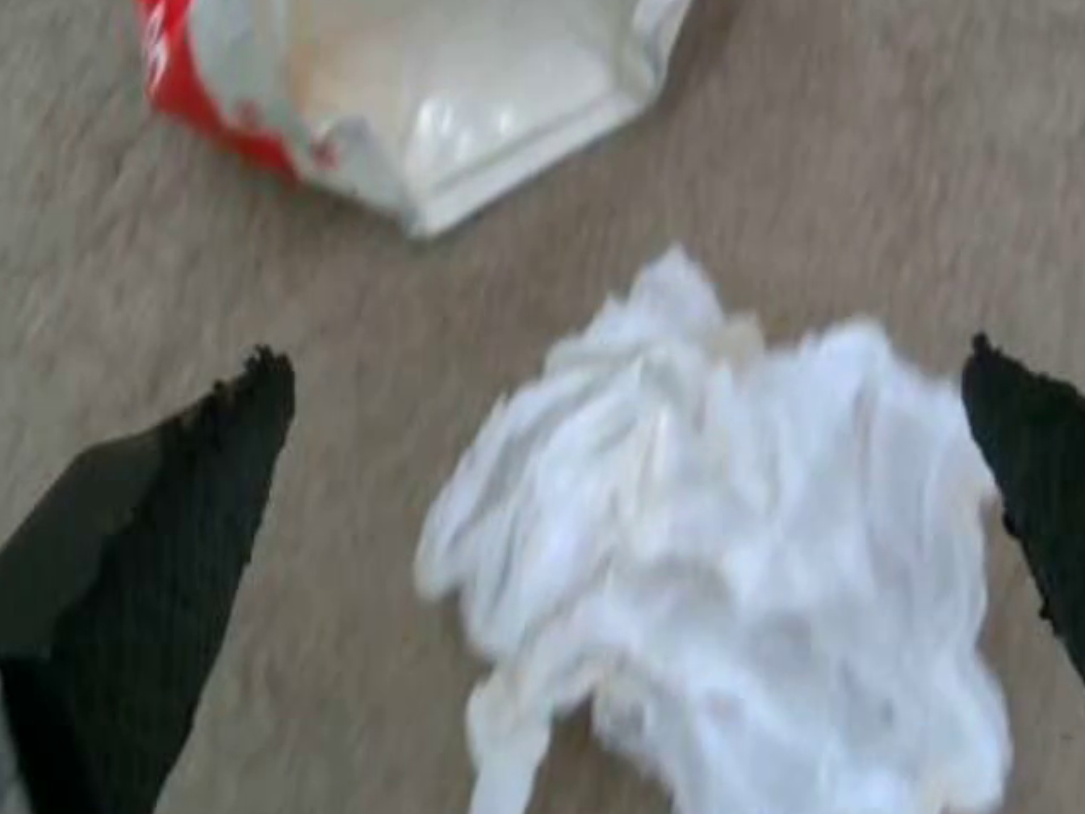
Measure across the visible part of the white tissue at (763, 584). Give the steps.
Actual size ≈ 9.9 cm
Edge pixels: (460, 603), (982, 572)
Size in the image = √((982 − 460)² + (603 − 572)²) = 523 px
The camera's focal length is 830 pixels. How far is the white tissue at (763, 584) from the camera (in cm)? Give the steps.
Depth = focal length × actual size ÷ size in the image = 830 × 9.9 ÷ 523 = 15.7 cm
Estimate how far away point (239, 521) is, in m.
0.106
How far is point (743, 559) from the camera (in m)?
0.159
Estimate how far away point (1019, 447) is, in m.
0.109
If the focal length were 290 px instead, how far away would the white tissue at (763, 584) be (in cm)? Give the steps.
Depth = focal length × actual size ÷ size in the image = 290 × 9.9 ÷ 523 = 5.5 cm
